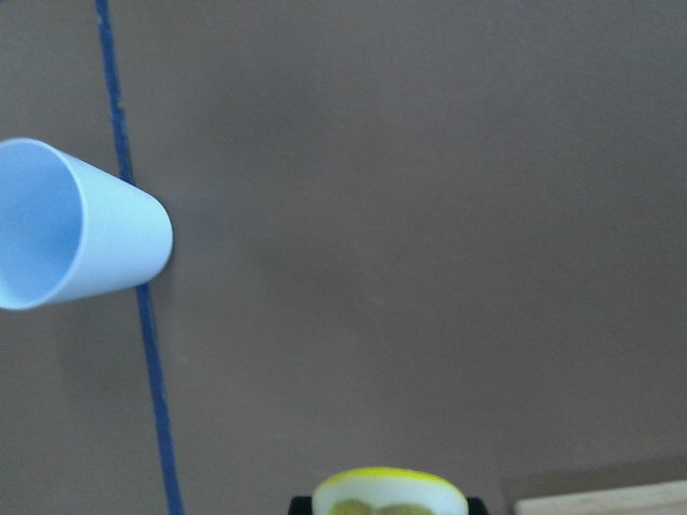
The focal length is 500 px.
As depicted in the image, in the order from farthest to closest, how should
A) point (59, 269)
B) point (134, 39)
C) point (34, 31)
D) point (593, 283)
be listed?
point (34, 31) > point (134, 39) > point (59, 269) > point (593, 283)

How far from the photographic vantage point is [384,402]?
0.870 feet

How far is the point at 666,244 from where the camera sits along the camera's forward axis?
0.236 m

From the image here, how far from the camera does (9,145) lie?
0.227 m

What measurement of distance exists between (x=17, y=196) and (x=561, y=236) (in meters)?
0.279

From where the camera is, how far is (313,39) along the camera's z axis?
0.283 meters

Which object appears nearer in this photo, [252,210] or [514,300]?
[514,300]

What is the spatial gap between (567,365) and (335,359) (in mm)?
118

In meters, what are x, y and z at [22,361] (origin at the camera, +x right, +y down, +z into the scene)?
(-0.211, 0.069, 0.324)

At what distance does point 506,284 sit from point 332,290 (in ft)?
0.301

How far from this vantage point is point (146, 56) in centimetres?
31.0

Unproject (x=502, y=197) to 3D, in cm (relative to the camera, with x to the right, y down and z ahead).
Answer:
(8.1, -3.0, 25.5)

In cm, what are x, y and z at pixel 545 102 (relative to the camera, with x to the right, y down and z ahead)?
(10.2, -7.8, 25.1)

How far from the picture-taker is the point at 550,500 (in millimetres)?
241

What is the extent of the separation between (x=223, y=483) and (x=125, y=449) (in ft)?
0.222

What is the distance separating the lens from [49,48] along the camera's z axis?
1.080 feet

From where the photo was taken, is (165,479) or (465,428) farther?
(165,479)

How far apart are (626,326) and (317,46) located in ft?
0.721

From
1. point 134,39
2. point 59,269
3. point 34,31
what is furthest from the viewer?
point 34,31

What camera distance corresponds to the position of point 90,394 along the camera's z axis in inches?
12.19

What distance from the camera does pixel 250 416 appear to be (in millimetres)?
283

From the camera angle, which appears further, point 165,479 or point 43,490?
point 43,490

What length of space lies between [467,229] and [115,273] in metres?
0.180
